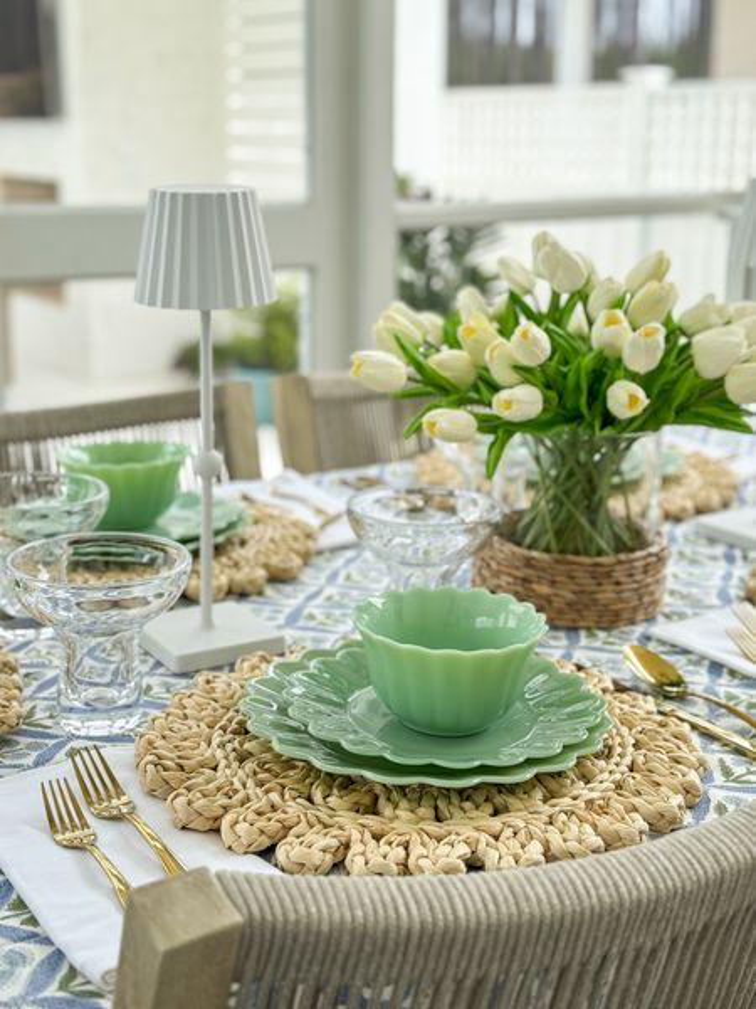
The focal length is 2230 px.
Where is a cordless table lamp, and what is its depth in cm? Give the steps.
Pixel: (205, 279)
Edge pixels: (202, 185), (209, 663)
Span in the image = √((209 - 202)² + (663 - 185)²) = 478 px
Physical span ≈ 37.5 cm
Distance = focal length · physical span / span in the image = 2230 · 37.5 / 478 = 174.9 cm
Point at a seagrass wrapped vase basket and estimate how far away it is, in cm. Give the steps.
Pixel: (580, 530)
Edge pixels: (577, 626), (583, 434)
Span in the image = √((583 - 577)² + (626 - 434)²) = 192 px
Physical span ≈ 16.3 cm
Distance = focal length · physical span / span in the image = 2230 · 16.3 / 192 = 189.3 cm
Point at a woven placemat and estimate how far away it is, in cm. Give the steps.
Pixel: (414, 816)
Edge pixels: (141, 781), (696, 801)
Span in the image = √((696 - 141)² + (801 - 781)²) = 555 px
Physical span ≈ 37.0 cm
Distance = focal length · physical span / span in the image = 2230 · 37.0 / 555 = 148.7 cm
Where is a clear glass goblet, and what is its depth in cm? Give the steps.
Pixel: (99, 616)
Edge pixels: (96, 735), (101, 533)
Span in the image = √((101 - 96)² + (735 - 533)²) = 202 px
Physical span ≈ 14.9 cm
Distance = focal length · physical span / span in the image = 2230 · 14.9 / 202 = 164.5 cm
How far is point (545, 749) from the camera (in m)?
1.53
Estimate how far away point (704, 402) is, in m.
1.84
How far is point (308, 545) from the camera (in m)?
2.05
